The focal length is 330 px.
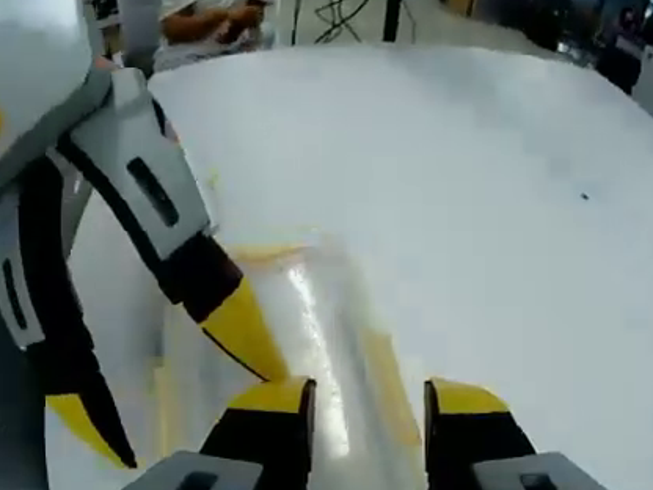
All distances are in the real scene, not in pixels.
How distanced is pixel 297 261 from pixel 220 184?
12.8 cm

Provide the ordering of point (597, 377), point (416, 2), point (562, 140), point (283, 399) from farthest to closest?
1. point (416, 2)
2. point (562, 140)
3. point (597, 377)
4. point (283, 399)

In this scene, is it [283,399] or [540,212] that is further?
[540,212]

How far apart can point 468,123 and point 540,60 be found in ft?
1.75

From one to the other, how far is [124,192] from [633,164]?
648mm

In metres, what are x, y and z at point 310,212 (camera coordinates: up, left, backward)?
(0.029, 0.015, -0.297)

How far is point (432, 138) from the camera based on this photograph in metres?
0.37

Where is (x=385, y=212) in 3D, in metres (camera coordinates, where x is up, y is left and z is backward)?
(0.029, -0.053, -0.296)

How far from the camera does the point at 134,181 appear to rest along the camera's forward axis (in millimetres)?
91

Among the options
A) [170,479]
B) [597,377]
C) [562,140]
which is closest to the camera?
[170,479]

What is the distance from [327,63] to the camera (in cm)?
51.7

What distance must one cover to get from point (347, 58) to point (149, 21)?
83.6cm

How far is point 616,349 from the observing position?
19.6 cm

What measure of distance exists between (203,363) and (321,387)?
85 mm

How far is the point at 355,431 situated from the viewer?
185 mm

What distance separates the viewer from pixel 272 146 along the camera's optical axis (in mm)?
362

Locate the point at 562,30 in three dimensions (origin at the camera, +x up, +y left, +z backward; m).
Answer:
(2.860, -3.045, -2.879)

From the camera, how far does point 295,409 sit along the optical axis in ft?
0.28

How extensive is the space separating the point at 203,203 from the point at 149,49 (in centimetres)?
123.7

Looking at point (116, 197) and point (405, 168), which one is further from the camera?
point (405, 168)

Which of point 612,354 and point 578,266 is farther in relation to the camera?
point 578,266

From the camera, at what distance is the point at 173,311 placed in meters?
0.24

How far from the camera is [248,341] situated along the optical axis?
0.11 metres
